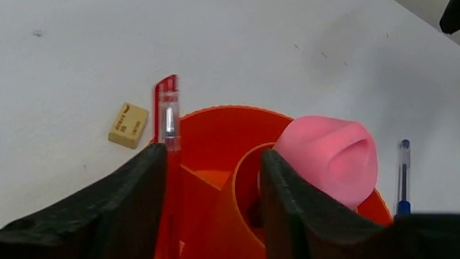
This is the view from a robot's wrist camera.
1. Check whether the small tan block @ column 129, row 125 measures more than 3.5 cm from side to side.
no
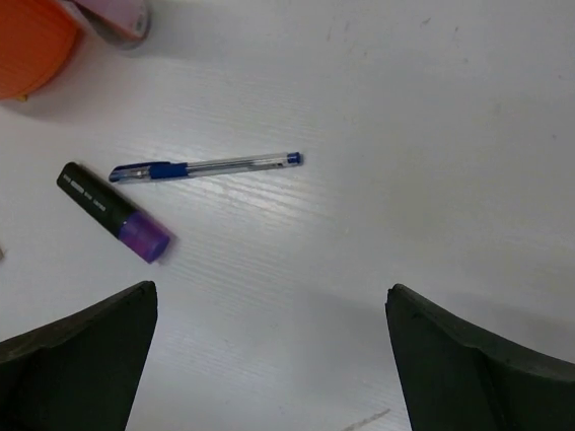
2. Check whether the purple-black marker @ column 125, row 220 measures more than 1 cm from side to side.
yes
